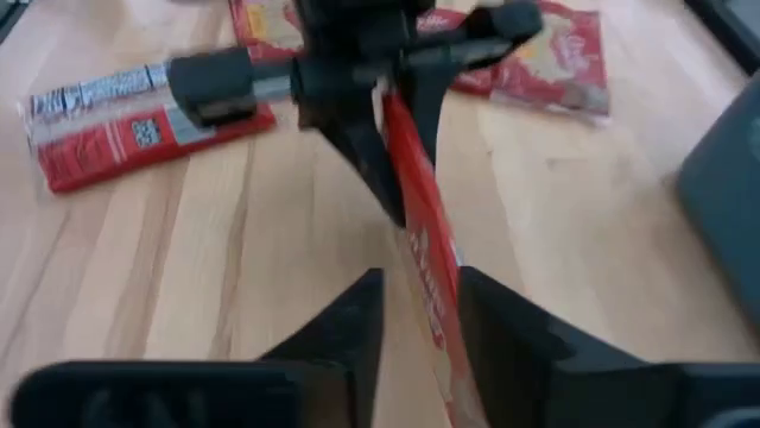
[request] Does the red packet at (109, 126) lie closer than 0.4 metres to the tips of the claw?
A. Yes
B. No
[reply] A.
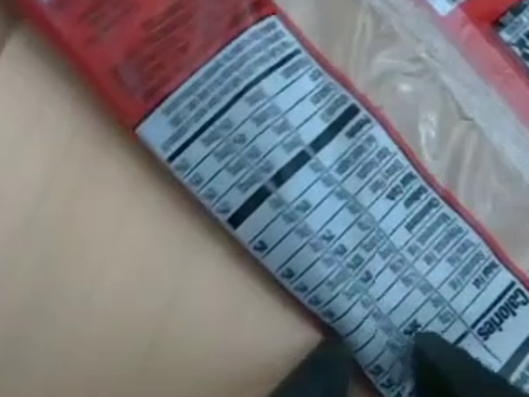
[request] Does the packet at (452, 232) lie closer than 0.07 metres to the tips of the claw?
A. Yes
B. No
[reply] A.
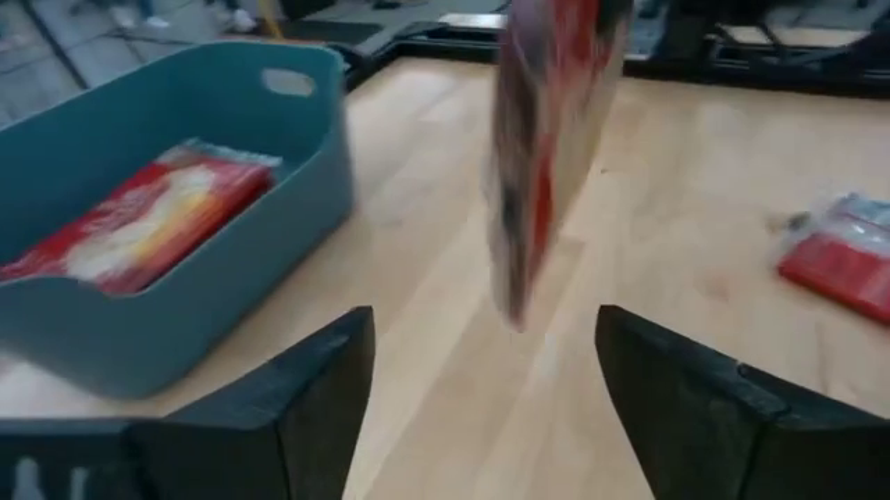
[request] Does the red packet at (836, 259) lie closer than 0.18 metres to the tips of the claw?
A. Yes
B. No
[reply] B.
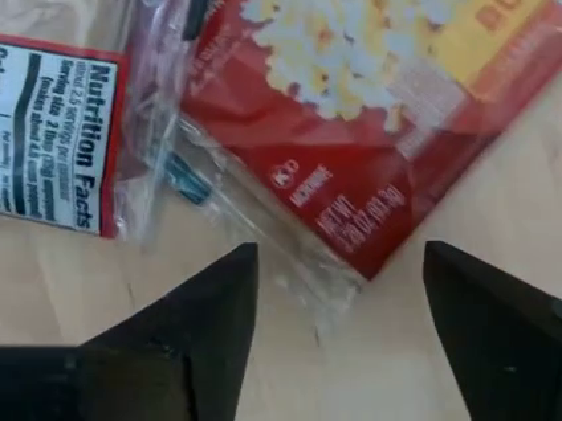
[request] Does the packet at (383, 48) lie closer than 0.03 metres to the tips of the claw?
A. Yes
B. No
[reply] B.
